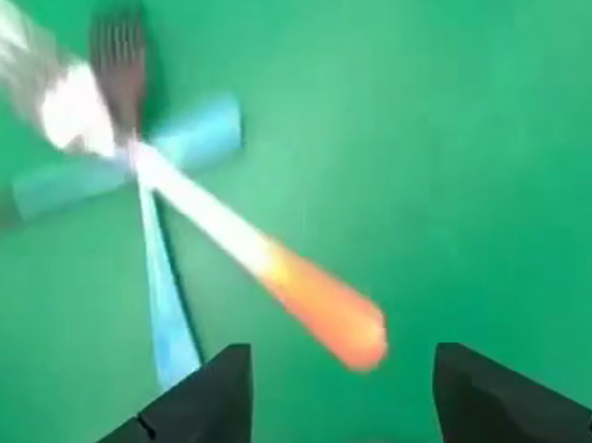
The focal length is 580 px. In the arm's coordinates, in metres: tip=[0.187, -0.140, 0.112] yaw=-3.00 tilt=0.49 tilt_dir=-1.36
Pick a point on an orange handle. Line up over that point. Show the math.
Orange handle: at (334, 311)
Where the gripper would land: (330, 362)
Offset right in the picture ≈ 0.002 m
Offset up in the picture ≈ 0.020 m
Picture right, in the arm's axes = (cos(yaw), sin(yaw)) = (cos(-3.00), sin(-3.00)) = (-0.990, -0.141)
Picture up, in the arm's axes = (-sin(yaw), cos(yaw)) = (0.141, -0.990)
Move = offset right * picture right + offset up * picture up = 0.002 * (-0.990, -0.141) + 0.020 * (0.141, -0.990) = (0.001, -0.020) m
Goal = tip + move = (0.187, -0.140) + (0.001, -0.020) = (0.188, -0.160) m
Distance to move = sqrt(0.001^2 + (-0.020)^2) = 0.02002 m
Lined up before the move (within 0.02 m)? 0.02002 >= 0.02, so no
